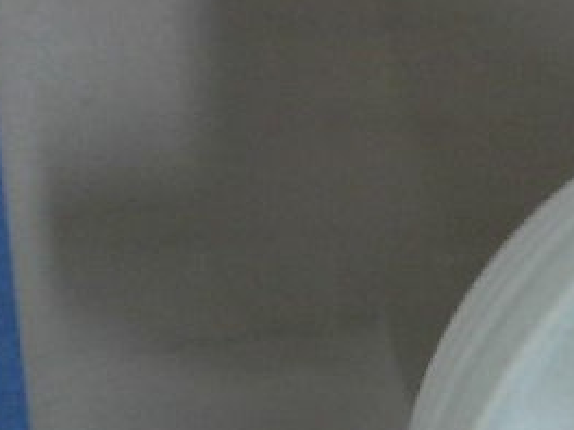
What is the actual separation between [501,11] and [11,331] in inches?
4.33

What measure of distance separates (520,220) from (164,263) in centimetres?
7.1

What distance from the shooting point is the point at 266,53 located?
0.603ft

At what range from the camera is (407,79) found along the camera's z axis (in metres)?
0.19

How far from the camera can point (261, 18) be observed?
0.597 feet

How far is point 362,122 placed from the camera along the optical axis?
19.0 centimetres

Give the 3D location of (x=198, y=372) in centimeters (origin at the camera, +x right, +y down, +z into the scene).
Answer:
(-1.7, 3.1, 20.1)

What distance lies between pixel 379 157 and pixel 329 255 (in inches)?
0.85

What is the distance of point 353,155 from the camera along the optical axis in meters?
0.19

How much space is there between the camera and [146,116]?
0.606 feet

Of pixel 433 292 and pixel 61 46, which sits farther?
pixel 433 292

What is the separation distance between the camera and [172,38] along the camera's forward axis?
181 millimetres

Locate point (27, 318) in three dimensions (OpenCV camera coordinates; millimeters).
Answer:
(-49, 19, 193)

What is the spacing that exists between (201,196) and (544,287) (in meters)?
0.07

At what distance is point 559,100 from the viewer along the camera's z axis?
194 millimetres

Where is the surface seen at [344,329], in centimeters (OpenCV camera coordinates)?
(1.2, 2.3, 20.2)

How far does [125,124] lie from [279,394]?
2.47 inches

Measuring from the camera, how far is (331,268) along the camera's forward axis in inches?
7.77

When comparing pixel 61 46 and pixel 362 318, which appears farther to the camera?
pixel 362 318

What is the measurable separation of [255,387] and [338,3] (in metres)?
0.08
